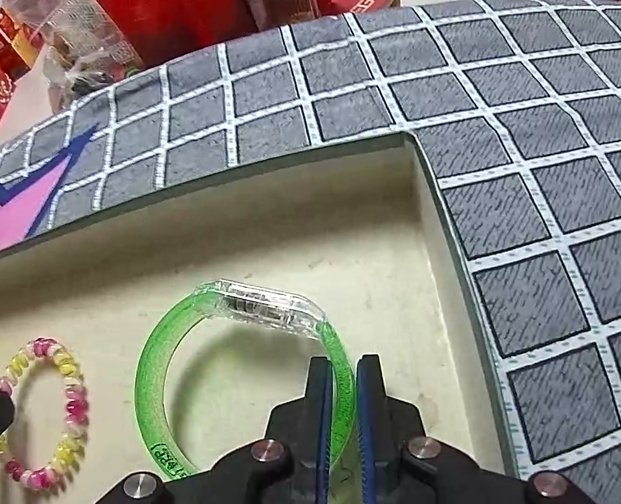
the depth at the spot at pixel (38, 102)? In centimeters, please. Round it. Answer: Around 151cm.
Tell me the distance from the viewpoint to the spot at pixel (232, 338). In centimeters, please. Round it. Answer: Close to 15cm.
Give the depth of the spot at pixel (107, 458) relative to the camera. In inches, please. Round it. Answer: That's 5in.
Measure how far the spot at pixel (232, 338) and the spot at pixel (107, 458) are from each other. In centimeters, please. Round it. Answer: My estimate is 8cm.
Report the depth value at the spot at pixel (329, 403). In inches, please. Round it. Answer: The spot at pixel (329, 403) sits about 4in away.
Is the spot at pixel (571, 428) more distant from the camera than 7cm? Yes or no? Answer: yes
